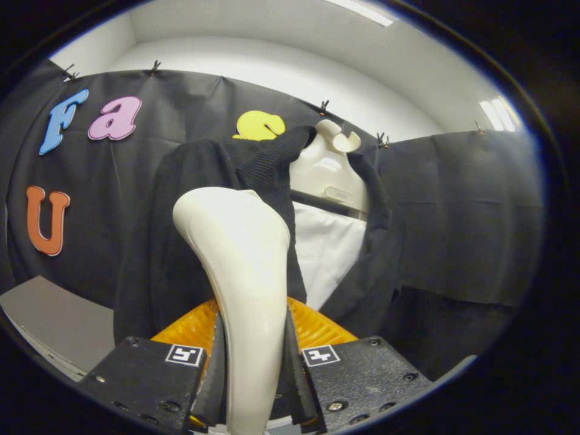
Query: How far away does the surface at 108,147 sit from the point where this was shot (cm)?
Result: 38.5cm
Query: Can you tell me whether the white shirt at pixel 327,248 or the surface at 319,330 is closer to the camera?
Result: the surface at 319,330
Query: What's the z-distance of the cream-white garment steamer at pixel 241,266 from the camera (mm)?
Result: 108mm
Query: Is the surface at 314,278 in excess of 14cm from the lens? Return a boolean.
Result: true
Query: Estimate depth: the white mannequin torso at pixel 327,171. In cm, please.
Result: 24.8cm
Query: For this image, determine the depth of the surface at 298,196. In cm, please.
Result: 22.0cm
